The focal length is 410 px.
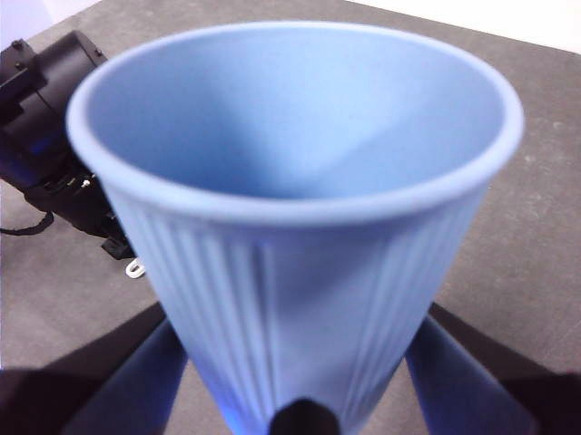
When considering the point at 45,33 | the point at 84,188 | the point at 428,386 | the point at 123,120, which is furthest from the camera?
the point at 45,33

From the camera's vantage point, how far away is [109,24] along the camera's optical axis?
74.9 centimetres

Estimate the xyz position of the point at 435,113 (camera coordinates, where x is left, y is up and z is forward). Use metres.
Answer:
(-0.031, 0.024, 0.094)

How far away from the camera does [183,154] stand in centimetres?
10.5

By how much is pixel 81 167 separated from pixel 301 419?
0.312m

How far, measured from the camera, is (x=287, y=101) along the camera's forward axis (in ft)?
0.371

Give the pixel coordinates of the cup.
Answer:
(295,200)

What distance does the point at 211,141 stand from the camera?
111 millimetres

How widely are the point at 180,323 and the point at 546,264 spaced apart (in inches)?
17.06

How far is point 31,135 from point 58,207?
2.91 inches

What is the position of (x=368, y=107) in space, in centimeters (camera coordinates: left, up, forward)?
(-1.9, 2.9, 10.8)

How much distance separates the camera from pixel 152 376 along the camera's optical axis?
96 mm

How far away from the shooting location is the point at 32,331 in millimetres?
387

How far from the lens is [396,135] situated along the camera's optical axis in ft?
0.347

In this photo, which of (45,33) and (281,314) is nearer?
(281,314)

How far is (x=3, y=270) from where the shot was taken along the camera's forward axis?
1.408 feet

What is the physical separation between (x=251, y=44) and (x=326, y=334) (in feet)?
0.243

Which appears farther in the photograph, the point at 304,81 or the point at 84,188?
the point at 84,188
